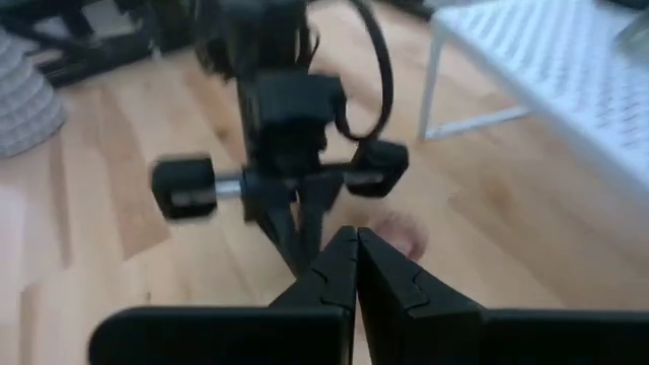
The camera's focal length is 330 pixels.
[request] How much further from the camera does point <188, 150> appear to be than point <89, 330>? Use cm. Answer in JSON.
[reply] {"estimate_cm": 13.6}
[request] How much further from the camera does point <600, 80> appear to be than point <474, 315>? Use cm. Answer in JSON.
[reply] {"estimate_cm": 16.2}
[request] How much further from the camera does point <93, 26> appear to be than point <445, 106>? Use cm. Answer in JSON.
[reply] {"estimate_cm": 40.2}
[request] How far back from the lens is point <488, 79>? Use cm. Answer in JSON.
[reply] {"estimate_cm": 44.1}
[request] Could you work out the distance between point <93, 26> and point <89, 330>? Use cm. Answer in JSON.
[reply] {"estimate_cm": 84.0}
